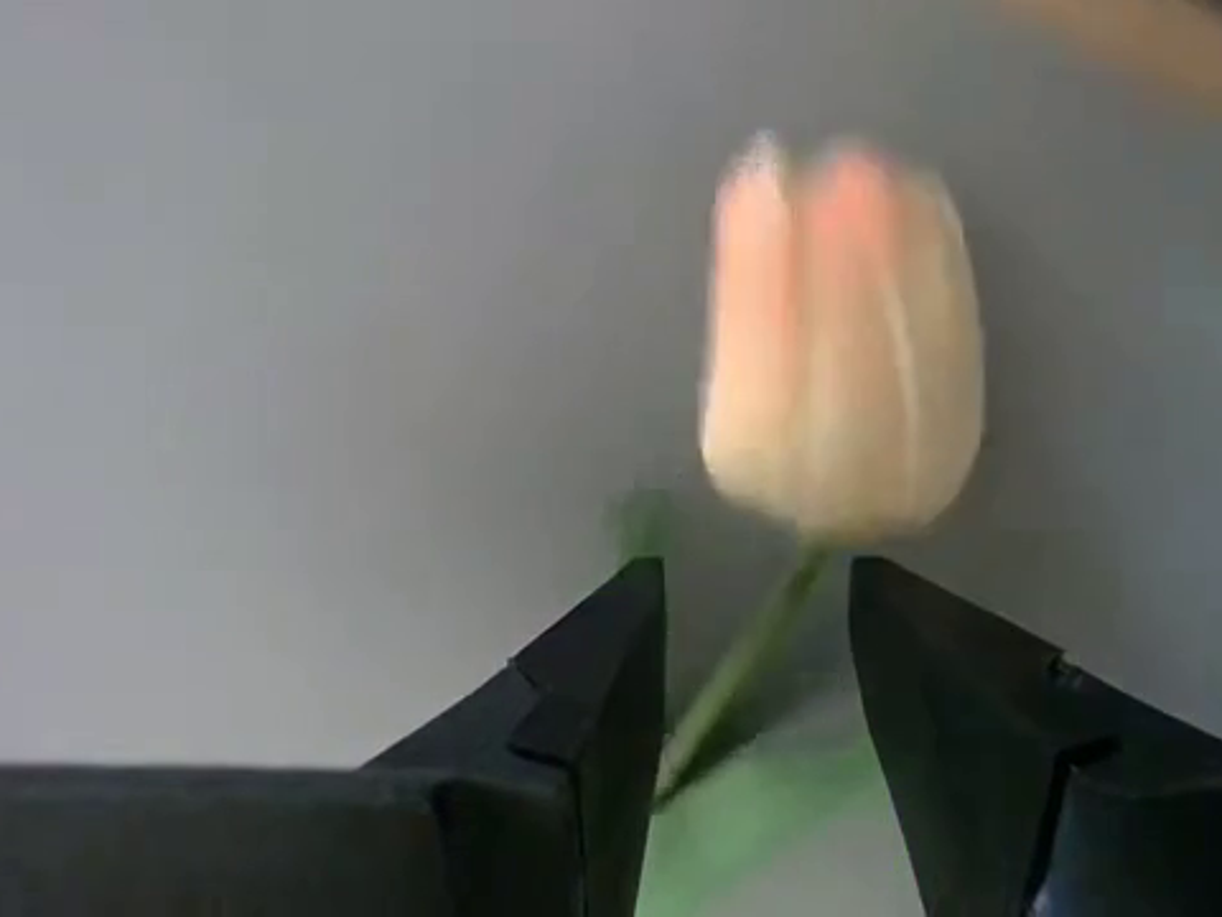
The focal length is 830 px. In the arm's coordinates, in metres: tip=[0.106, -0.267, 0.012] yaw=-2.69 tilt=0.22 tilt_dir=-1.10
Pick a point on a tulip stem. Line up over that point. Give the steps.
Tulip stem: at (744, 663)
Where the gripper would land: (749, 579)
Error right in the image ≈ -0.001 m
Error up in the image ≈ -0.013 m
Image right, in the arm's axes = (cos(yaw), sin(yaw)) = (cos(-2.69), sin(-2.69)) = (-0.900, -0.436)
Image up, in the arm's axes = (-sin(yaw), cos(yaw)) = (0.436, -0.900)
Move = error right × image right + error up × image up = -0.001 × (-0.900, -0.436) + (-0.013) × (0.436, -0.900) = (-0.005, 0.012) m
Goal = tip + move = (0.106, -0.267) + (-0.005, 0.012) = (0.101, -0.255) m
Length of the move = √((-0.005)² + 0.012²) = 0.013 m
Lined up before the move (within 0.02 m)? 0.013 < 0.02, so yes
